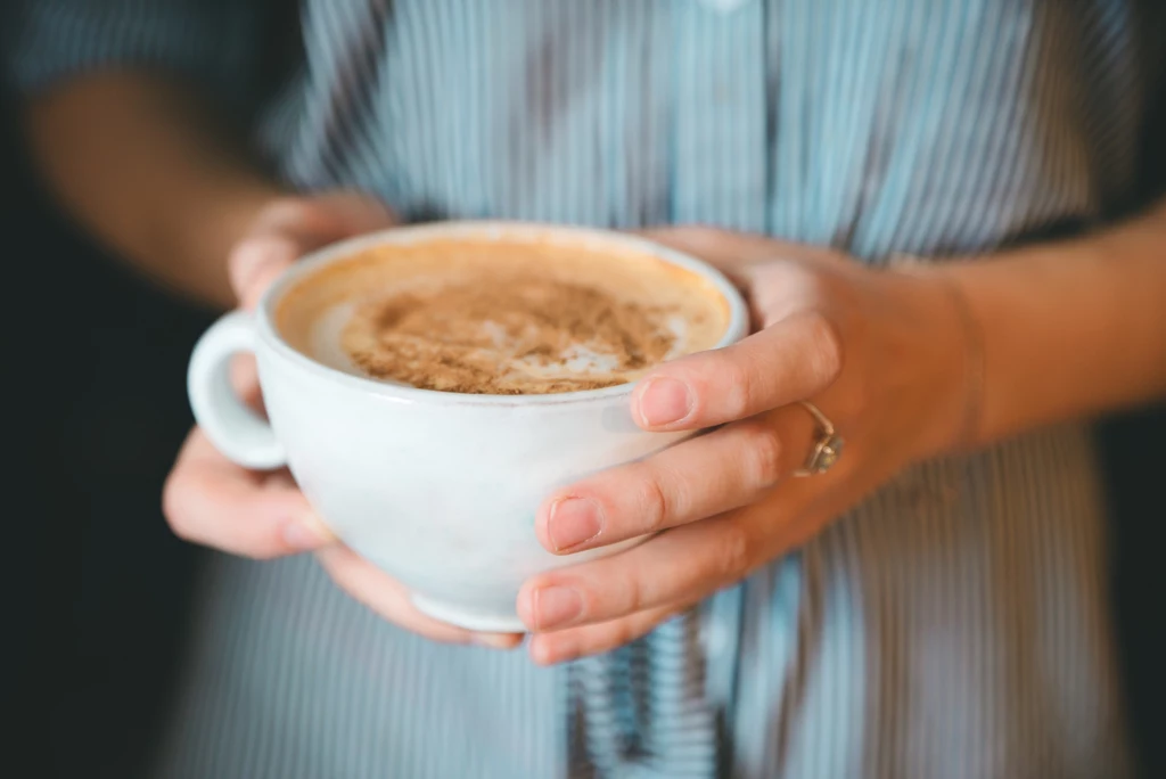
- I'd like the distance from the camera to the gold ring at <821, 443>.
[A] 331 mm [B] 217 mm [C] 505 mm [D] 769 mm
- A
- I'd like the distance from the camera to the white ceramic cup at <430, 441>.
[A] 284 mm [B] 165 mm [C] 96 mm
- A
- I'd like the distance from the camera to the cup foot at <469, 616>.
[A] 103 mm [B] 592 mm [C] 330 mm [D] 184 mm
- C
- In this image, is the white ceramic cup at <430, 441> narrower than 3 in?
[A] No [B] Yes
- A
